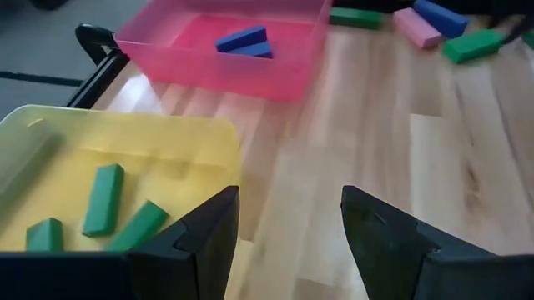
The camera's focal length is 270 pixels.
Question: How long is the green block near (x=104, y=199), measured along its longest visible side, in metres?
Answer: approximately 0.076 metres

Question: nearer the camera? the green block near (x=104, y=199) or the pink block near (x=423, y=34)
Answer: the green block

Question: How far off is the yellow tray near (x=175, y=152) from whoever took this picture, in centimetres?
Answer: approximately 29.9 centimetres

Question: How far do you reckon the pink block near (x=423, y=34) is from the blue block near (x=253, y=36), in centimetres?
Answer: approximately 22.5 centimetres

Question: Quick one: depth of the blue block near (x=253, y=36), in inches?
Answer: approximately 15.0 inches

